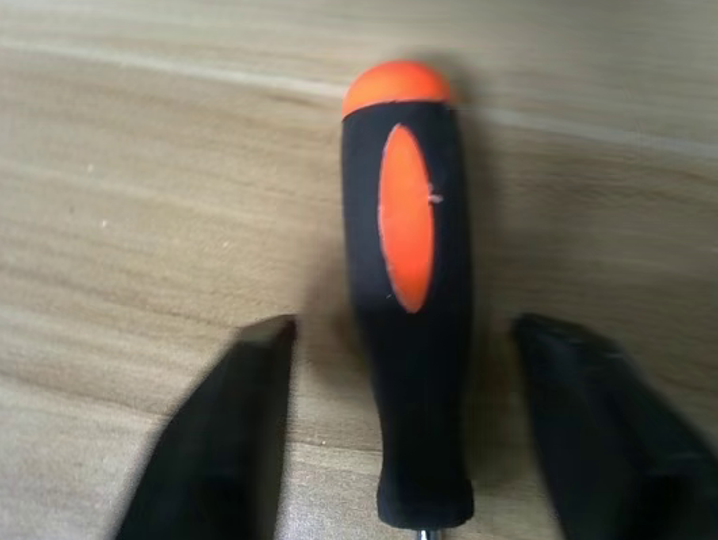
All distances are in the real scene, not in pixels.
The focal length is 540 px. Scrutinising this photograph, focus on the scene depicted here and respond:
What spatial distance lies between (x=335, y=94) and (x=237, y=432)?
8.3 cm

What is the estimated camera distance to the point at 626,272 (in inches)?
4.45

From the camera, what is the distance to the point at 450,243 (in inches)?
3.93

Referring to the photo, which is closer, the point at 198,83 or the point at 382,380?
the point at 382,380

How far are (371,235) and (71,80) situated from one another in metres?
0.09

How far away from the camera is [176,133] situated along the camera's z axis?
127 millimetres

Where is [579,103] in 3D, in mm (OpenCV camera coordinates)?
(49, -37, 119)

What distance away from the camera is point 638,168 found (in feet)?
0.38

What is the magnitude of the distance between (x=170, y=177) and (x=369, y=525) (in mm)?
90

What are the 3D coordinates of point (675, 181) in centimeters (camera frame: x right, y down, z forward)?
(6.9, -1.9, 11.5)

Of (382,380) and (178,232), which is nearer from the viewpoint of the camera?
(382,380)

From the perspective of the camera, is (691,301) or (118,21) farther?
(118,21)

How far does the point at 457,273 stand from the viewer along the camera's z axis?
0.10 meters

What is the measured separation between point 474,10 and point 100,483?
0.14 m

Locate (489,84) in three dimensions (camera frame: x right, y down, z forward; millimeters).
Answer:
(29, -42, 121)

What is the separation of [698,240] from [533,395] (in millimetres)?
52

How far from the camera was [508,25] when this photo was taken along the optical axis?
122mm

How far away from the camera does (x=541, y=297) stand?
113 millimetres

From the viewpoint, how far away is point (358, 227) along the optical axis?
10.2 cm

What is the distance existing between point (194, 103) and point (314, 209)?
39 mm

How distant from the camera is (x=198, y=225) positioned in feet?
0.40
